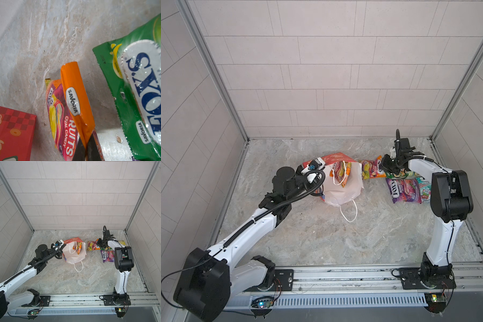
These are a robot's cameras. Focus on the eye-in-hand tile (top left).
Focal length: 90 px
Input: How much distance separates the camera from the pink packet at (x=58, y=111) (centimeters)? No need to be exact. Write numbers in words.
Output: twelve centimetres
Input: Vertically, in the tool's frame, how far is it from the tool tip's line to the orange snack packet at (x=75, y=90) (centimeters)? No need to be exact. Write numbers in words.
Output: five centimetres up
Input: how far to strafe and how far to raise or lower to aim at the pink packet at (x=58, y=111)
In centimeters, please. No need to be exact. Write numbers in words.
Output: three centimetres to the left and one centimetre up
